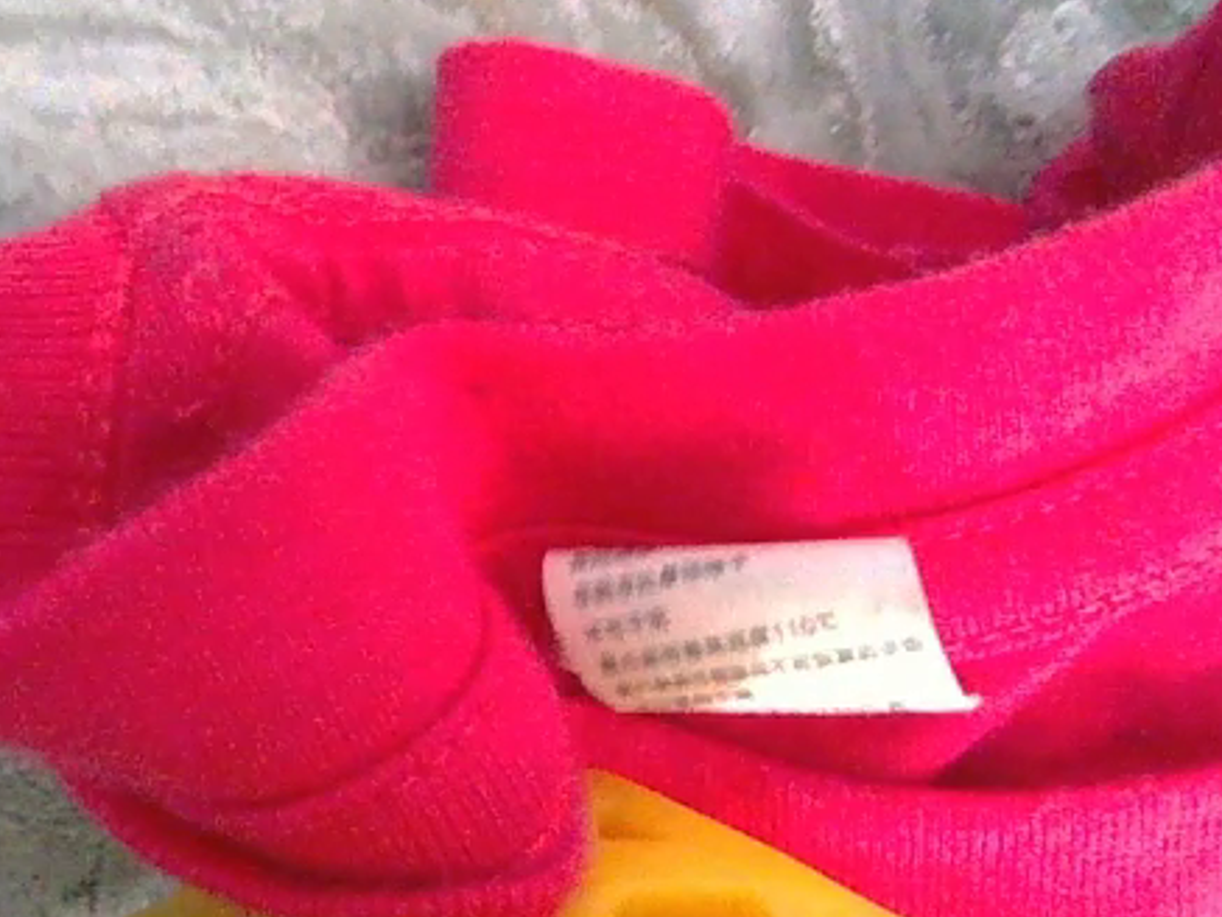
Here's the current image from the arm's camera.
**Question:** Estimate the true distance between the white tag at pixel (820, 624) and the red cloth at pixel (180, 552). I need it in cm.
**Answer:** 4.4 centimetres

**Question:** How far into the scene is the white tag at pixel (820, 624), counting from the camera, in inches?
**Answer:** 3.0 inches

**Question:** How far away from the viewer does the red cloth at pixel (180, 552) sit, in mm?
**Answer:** 60 millimetres

